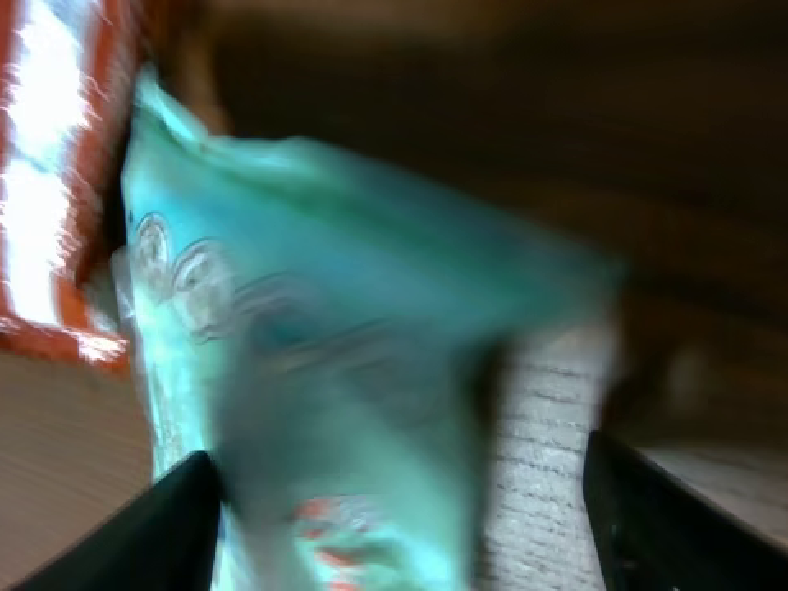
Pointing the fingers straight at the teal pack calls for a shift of 0.9 centimeters to the left and 3.6 centimeters up.
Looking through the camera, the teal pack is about 8.8 centimeters away.
